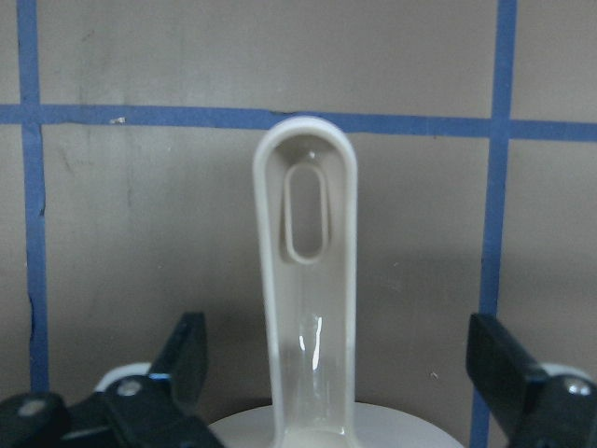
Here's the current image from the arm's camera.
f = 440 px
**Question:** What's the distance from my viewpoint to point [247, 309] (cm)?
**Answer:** Approximately 23.0 centimetres.

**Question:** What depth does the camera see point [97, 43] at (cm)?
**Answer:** Somewhere near 21.8 centimetres.

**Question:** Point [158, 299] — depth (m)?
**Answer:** About 0.230 metres.

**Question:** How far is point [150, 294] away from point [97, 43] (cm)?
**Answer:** Around 13.0 centimetres, point to point.

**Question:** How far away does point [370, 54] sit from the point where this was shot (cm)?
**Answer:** The depth is 21.9 centimetres.

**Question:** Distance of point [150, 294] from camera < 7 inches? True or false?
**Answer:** False

